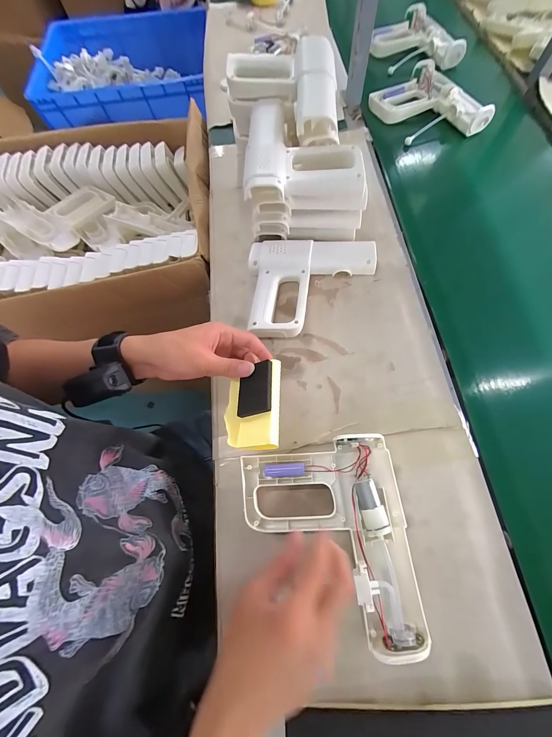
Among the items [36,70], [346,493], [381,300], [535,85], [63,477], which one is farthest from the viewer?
[36,70]

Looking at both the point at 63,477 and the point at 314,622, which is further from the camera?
the point at 63,477

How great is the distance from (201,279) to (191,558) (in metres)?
0.426

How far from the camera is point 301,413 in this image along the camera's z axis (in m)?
0.412

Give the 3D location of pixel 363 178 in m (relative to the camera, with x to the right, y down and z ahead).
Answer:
(0.129, -0.270, 0.398)

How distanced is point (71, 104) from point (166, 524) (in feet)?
3.864

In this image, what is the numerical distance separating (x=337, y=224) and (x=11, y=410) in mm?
470

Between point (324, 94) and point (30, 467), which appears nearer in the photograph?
point (30, 467)

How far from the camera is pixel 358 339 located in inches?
17.18

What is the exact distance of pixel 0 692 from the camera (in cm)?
18.2

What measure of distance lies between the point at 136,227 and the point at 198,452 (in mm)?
487

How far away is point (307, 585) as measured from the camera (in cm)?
23.9

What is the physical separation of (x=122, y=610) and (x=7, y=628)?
118 mm

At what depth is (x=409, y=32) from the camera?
2.381ft

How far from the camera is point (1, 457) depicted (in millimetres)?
227

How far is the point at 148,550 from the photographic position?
322 millimetres

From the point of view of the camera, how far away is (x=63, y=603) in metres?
0.236

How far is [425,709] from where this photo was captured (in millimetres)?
279

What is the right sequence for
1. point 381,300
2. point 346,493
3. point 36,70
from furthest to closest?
1. point 36,70
2. point 381,300
3. point 346,493

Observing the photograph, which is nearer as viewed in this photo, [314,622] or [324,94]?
[314,622]

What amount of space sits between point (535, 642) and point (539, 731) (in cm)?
6.6

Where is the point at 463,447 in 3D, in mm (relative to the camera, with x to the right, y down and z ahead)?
(249, 103, 363)

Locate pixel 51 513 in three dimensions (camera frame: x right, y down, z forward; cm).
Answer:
(-17.9, 11.7, 25.4)
